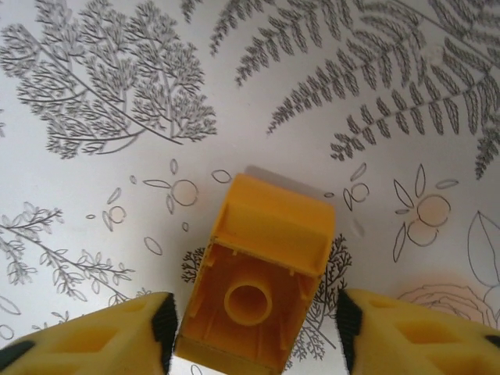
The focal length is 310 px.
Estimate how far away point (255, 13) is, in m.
0.093
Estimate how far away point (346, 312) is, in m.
0.082
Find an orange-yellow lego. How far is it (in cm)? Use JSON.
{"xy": [262, 269], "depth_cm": 8.8}
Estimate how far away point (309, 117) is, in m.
0.097
